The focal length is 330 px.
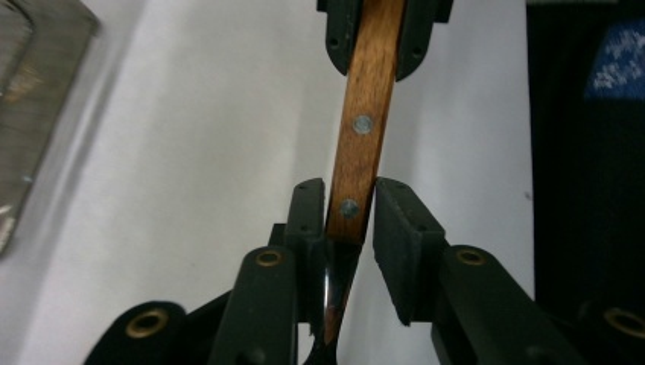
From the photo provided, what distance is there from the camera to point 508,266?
0.13 m

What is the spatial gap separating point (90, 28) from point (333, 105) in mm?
154

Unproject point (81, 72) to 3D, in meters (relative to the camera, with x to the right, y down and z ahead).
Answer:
(-0.140, -0.064, 0.190)

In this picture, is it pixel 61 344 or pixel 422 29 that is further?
pixel 61 344

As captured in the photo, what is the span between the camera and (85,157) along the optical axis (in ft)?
0.57

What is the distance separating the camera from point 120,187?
0.17 meters

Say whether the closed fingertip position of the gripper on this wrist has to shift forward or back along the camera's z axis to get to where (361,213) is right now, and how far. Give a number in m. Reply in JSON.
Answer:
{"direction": "back", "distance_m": 0.024}

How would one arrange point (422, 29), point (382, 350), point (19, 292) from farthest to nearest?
point (19, 292) → point (382, 350) → point (422, 29)

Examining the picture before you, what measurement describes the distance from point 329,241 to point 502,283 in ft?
0.14

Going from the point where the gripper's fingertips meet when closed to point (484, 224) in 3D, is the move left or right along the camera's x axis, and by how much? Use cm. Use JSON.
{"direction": "right", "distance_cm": 6.0}

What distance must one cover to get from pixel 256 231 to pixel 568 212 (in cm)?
14.9

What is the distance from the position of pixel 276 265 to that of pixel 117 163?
0.15 meters

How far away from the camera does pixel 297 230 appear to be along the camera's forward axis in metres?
0.07

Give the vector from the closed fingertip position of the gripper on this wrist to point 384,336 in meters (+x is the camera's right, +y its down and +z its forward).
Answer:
(0.015, 0.054, 0.018)

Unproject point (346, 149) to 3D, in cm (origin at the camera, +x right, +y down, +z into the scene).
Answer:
(0.6, -0.9, 9.1)

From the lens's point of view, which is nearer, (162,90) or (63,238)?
(63,238)

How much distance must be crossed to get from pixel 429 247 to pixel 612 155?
0.498 ft

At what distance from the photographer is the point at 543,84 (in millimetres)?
185

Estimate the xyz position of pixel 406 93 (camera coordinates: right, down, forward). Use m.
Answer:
(0.042, -0.044, 0.164)

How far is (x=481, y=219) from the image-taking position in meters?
0.14

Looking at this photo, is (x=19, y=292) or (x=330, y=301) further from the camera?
(x=19, y=292)

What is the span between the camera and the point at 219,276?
147mm

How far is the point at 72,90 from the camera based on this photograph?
185 mm

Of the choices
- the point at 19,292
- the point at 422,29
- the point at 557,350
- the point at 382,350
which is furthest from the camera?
the point at 19,292

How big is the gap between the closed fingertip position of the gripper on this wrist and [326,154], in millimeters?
50

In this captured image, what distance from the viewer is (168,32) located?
7.63 inches

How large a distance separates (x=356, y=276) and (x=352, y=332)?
22 mm
